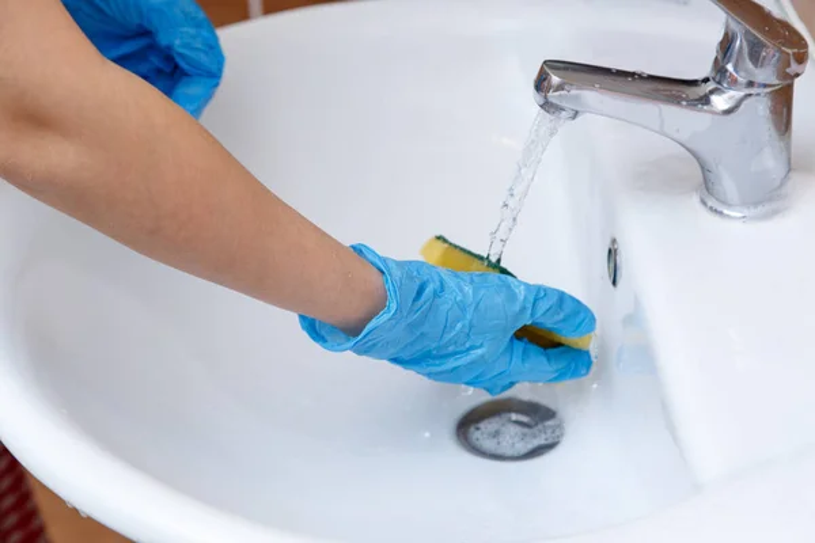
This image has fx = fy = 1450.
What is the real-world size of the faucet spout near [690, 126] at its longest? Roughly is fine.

151 millimetres

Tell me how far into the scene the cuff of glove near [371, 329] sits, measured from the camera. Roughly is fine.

784 millimetres

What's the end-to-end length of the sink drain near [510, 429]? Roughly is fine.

66 millimetres

